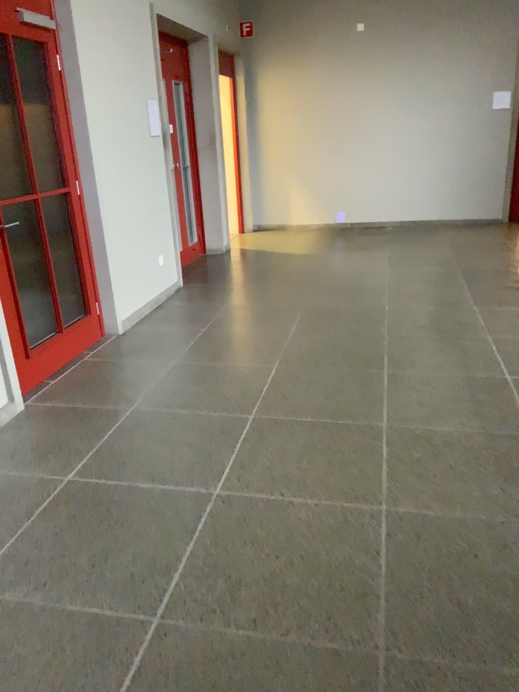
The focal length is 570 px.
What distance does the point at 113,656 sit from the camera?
5.45 feet

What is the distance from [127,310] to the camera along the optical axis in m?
4.57

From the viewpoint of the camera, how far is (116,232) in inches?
170

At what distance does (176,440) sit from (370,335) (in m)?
1.83

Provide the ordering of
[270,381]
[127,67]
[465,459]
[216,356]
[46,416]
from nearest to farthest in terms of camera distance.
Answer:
[465,459] → [46,416] → [270,381] → [216,356] → [127,67]

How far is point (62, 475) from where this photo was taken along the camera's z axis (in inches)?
101

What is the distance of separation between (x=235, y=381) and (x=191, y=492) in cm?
112

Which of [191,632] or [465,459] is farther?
[465,459]

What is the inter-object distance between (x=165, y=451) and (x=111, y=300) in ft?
6.13

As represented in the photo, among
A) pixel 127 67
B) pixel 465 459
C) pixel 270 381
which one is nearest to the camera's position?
pixel 465 459

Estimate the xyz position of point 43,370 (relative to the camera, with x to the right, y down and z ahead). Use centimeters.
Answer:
(-134, 20, 356)

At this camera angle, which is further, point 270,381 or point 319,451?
point 270,381

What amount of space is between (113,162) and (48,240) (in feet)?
2.89

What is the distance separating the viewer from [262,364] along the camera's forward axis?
3.67m

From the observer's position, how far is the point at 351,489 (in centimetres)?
238

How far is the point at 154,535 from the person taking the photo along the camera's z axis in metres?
2.16

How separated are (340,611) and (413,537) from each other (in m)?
0.45

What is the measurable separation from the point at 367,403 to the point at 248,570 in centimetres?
138

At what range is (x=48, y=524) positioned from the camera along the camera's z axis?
2.25 metres

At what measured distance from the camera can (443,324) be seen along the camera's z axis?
14.0 feet

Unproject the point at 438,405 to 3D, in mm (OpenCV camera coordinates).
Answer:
(956, 357, 3047)

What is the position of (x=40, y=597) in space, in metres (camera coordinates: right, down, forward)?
(-0.72, 0.85, 1.88)

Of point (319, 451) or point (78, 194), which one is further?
point (78, 194)
